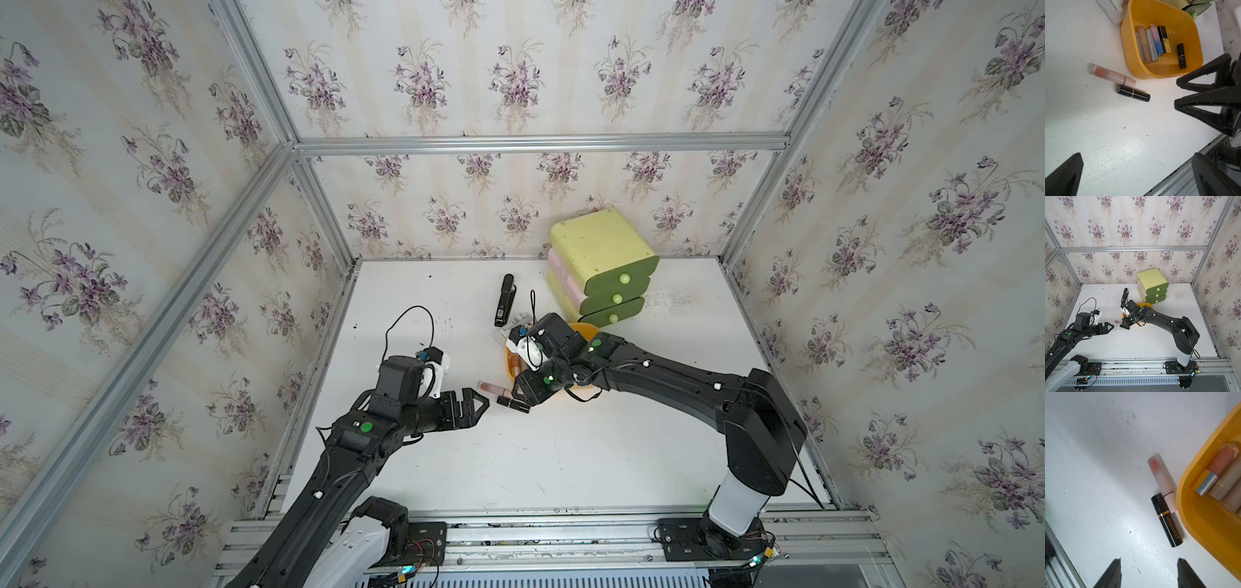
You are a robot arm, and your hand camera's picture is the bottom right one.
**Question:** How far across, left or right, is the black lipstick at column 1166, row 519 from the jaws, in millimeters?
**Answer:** Right by 28 mm.

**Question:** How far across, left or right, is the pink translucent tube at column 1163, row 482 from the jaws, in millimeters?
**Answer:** Right by 24 mm.

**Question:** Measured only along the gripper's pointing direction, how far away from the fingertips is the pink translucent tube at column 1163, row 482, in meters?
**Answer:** Approximately 0.118 m.

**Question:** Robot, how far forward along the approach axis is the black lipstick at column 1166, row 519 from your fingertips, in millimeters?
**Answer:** Approximately 88 mm.

